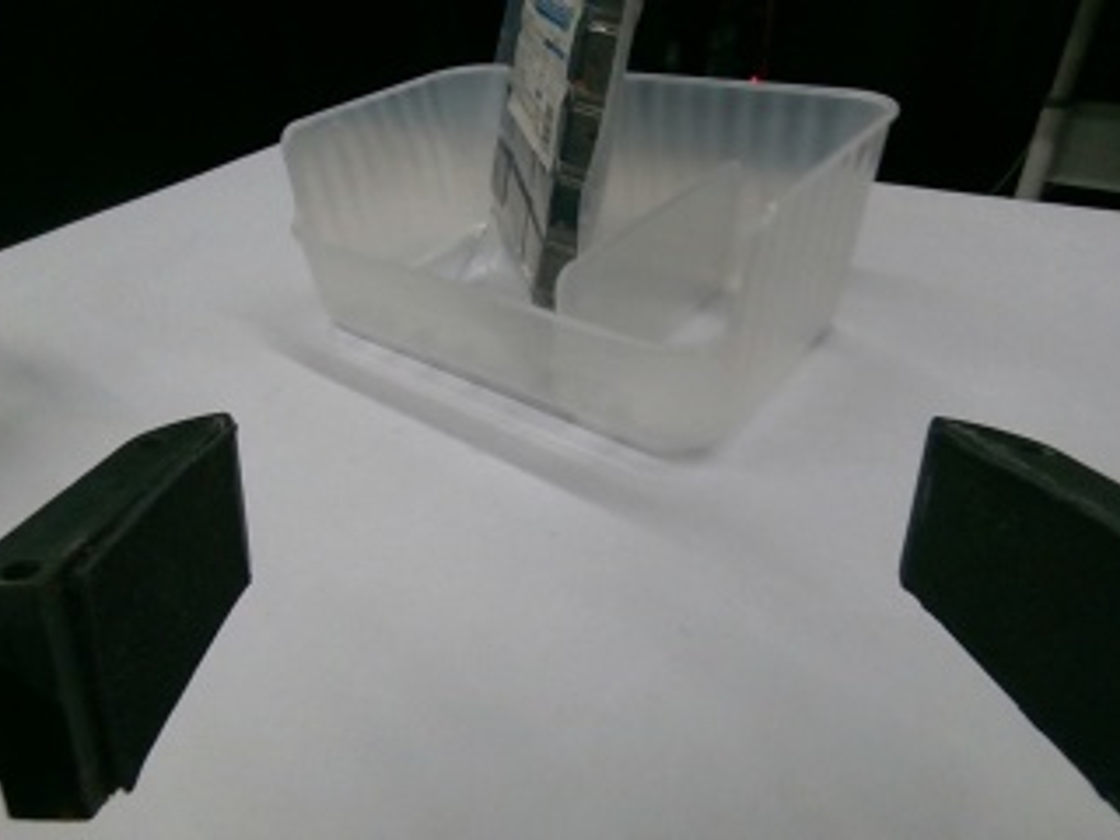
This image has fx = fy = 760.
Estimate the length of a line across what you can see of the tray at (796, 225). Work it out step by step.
Physical span: about 24.1 cm
Edge pixels: (294, 236), (845, 280)
Span in the image = sqrt((845 - 294)^2 + (280 - 236)^2) = 553 px
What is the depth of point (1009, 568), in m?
0.082
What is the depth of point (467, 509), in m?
0.264
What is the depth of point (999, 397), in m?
0.282
